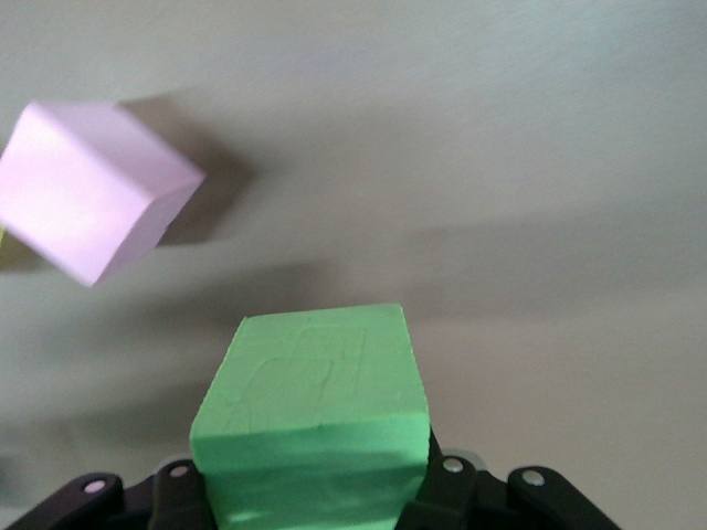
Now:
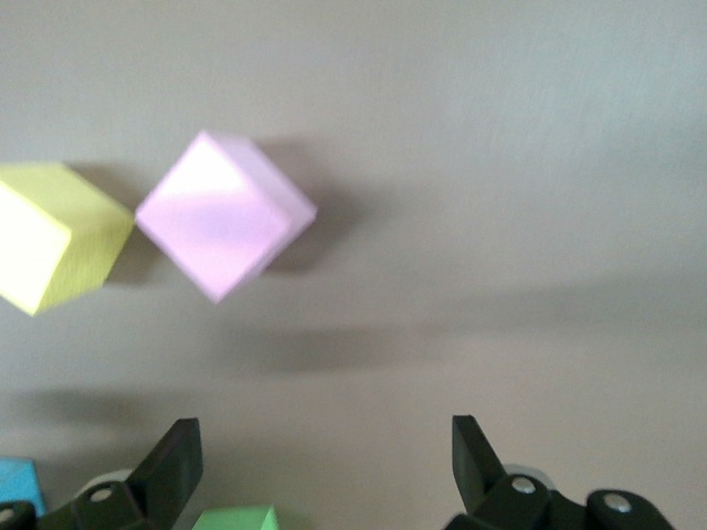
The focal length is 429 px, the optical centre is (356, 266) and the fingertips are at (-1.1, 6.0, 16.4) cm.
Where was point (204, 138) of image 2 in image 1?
[33, 109]
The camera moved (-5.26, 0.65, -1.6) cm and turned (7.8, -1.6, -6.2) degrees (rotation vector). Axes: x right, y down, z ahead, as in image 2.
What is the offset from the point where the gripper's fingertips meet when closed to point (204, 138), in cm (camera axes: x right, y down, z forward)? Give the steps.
Match in image 1: (33, 109)
Lens distortion: small
Without the rotation = (33, 109) rotated by (-7.8, 1.6, 6.2) degrees = (79, 144)
Shift in x = 79 − 204 = -125 px
Pixels from centre = 79 − 356 = -277 px
Depth = (focal length × move right − pixels from centre × move ahead) / shift = (429 × (-5.26) − (-277) × (-1.6)) / (-125) = (-2256.54 − 443.2) / (-125) = -2699.74 / (-125) = 21.6 cm
Right of the camera = (x − centre x) × depth / focal length = (204 − 356) × 21.6 / 429 = -7.7 cm
Down from the camera = (y − centre y) × depth / focal length = (138 − 266) × 21.6 / 429 = -6.4 cm
Offset = (right, down, depth) − fingertips = (-7.7, -6.4, 21.6) − (-1.1, 6.0, 16.4) = (-6.6, -12.4, 5.2) cm
Between the fingers? no
